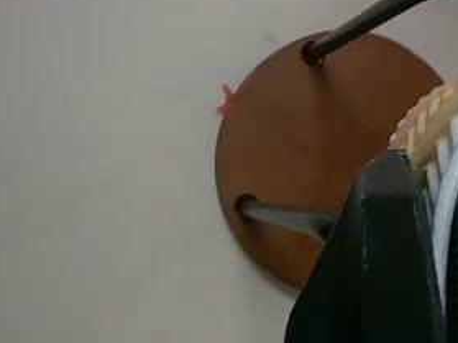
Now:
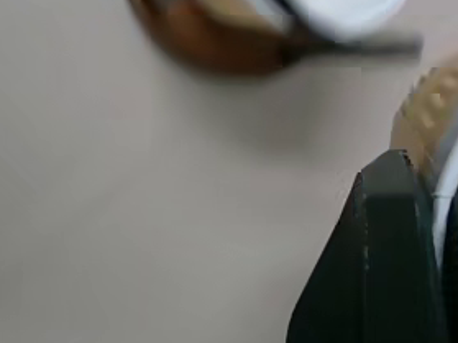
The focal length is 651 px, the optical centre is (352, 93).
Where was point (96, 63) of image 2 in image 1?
[185, 279]
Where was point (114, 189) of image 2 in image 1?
out of view
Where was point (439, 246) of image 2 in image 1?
on the gripper
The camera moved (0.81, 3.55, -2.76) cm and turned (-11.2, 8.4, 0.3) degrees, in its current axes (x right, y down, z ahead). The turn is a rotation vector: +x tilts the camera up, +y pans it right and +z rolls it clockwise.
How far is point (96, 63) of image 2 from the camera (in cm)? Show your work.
Match in image 1: (185, 279)
Lens distortion: small
Corrected for the turn = (185, 279) rotated by (11.2, -8.4, -0.3) degrees = (87, 154)
Disparity in y = 154 − 63 = 91 px
Pixels from centre = 154 − 93 = 61 px
Depth = (focal length × move down − pixels from centre × move ahead) ÷ disparity = (651 × 3.55 − 61 × (-2.76)) ÷ 91 = (2311.05 − (-168.36)) ÷ 91 = 2479.41 ÷ 91 = 27.2 cm
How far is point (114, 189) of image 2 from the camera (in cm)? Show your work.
Match in image 1: out of view, so can't triangulate
Estimated depth ≈ 27.5 cm
